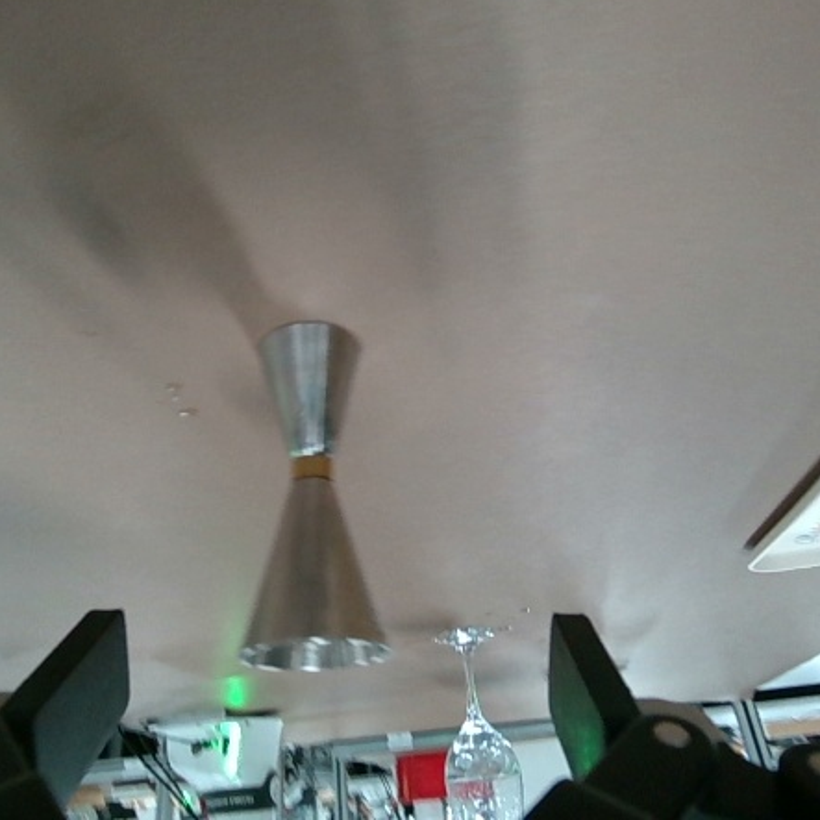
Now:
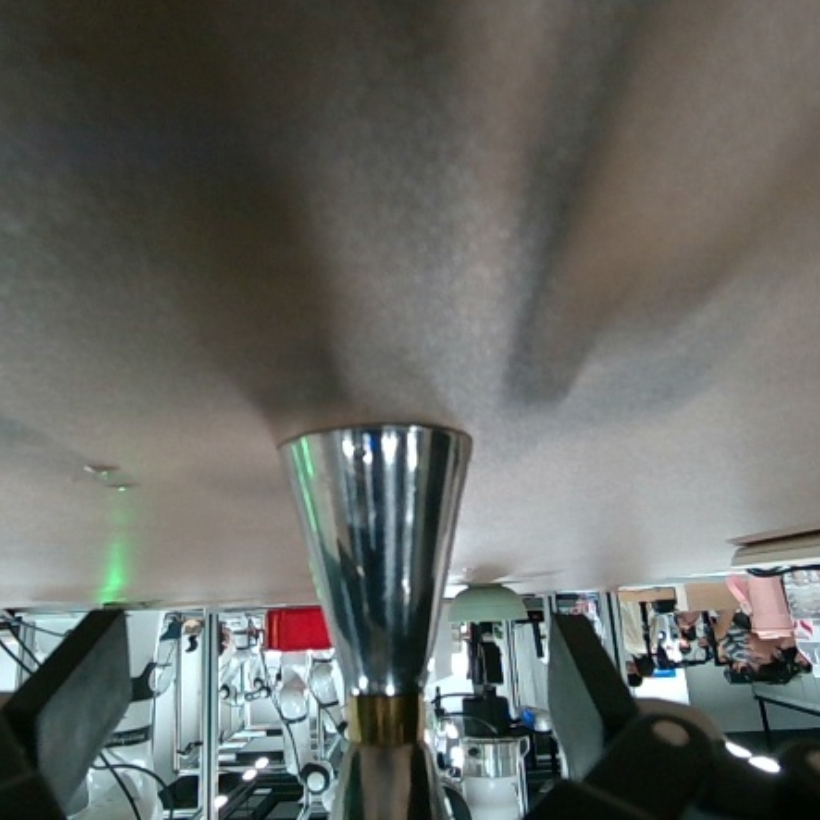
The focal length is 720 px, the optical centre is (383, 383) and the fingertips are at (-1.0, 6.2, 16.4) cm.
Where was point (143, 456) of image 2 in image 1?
[190, 363]
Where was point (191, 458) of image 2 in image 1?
[216, 369]
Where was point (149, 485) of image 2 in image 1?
[202, 409]
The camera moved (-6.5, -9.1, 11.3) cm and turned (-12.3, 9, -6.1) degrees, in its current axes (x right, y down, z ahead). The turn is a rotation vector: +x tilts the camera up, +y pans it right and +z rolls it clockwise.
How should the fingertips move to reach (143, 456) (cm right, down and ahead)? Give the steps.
Same point in image 1: (190, 363)
Lens distortion: small
Corrected for the turn = (190, 363) rotated by (12.3, -9, 6.1) degrees = (65, 170)
Disparity in y = 170 - 456 = -286 px
Pixels from centre = 170 - 383 = -213 px
Depth = (focal length * move down - pixels from centre * move ahead) / disparity = (720 * (-9.1) - (-213) * 11.3) / (-286) = (-6552 - (-2406.9)) / (-286) = -4145.1 / (-286) = 14.5 cm
Right of the camera = (x - centre x) * depth / focal length = (143 - 383) * 14.5 / 720 = -4.8 cm
Down from the camera = (y - centre y) * depth / focal length = (456 - 383) * 14.5 / 720 = 1.5 cm
Offset = (right, down, depth) - fingertips = (-4.8, 1.5, 14.5) - (-1.0, 6.2, 16.4) = (-3.8, -4.7, -1.9) cm
Between the fingers? no
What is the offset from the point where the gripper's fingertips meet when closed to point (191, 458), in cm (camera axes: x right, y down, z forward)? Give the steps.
Same point in image 1: (216, 369)
Lens distortion: small
Corrected for the turn = (216, 369) rotated by (12.3, -9, 6.1) degrees = (95, 180)
Disparity in y = 180 - 458 = -278 px
Pixels from centre = 180 - 383 = -203 px
Depth = (focal length * move down - pixels from centre * move ahead) / disparity = (720 * (-9.1) - (-203) * 11.3) / (-278) = (-6552 - (-2293.9)) / (-278) = -4258.1 / (-278) = 15.3 cm
Right of the camera = (x - centre x) * depth / focal length = (191 - 383) * 15.3 / 720 = -4.1 cm
Down from the camera = (y - centre y) * depth / focal length = (458 - 383) * 15.3 / 720 = 1.6 cm
Offset = (right, down, depth) - fingertips = (-4.1, 1.6, 15.3) - (-1.0, 6.2, 16.4) = (-3.1, -4.6, -1.1) cm
Between the fingers? no
